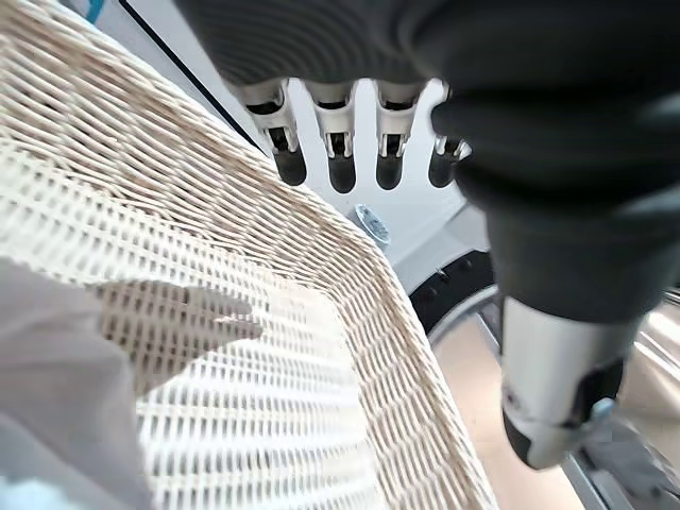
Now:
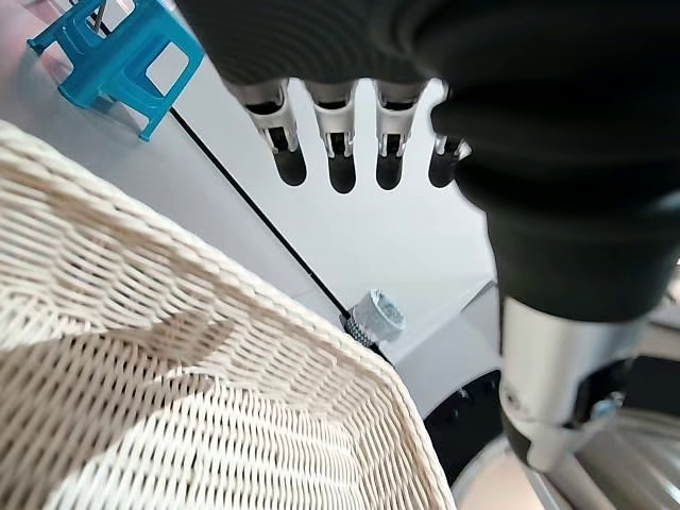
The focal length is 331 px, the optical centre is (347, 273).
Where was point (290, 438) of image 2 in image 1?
[279, 295]
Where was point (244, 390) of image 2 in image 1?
[232, 251]
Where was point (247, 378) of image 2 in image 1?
[233, 240]
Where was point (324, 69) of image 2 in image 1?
on the gripper
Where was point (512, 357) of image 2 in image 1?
on the gripper
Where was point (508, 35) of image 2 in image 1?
on the gripper
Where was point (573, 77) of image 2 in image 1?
on the gripper
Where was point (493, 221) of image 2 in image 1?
on the gripper
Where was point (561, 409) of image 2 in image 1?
on the gripper
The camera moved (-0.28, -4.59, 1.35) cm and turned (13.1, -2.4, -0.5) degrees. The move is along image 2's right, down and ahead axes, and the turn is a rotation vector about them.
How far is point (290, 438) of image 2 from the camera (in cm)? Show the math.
Same point in image 1: (279, 295)
Lens distortion: small
Corrected for the turn = (279, 295) rotated by (-13.1, 2.4, 0.5) degrees = (290, 373)
Parallax in y = 373 − 438 = -65 px
Pixels from centre = 373 − 273 = 100 px
Depth = (focal length × move down − pixels from centre × move ahead) / parallax = (331 × (-4.59) − 100 × 1.35) / (-65) = (-1519.29 − 135) / (-65) = -1654.29 / (-65) = 25.5 cm
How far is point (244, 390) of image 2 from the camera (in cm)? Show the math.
Same point in image 1: (232, 251)
Lens distortion: small
Corrected for the turn = (232, 251) rotated by (-13.1, 2.4, 0.5) degrees = (246, 326)
Parallax in y = 326 − 390 = -64 px
Pixels from centre = 326 − 273 = 53 px
Depth = (focal length × move down − pixels from centre × move ahead) / parallax = (331 × (-4.59) − 53 × 1.35) / (-64) = (-1519.29 − 71.55) / (-64) = -1590.84 / (-64) = 24.9 cm
